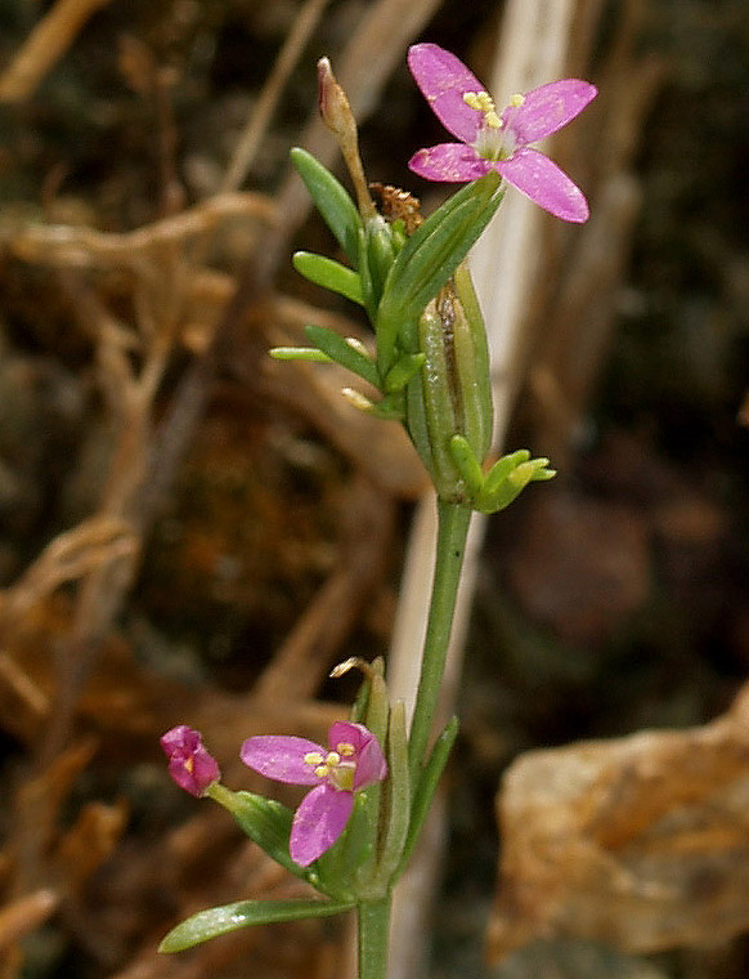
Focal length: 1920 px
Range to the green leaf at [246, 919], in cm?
9.4 cm

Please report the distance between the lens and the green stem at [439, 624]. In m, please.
0.091 m

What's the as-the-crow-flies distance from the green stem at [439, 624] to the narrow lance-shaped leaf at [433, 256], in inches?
0.7 in

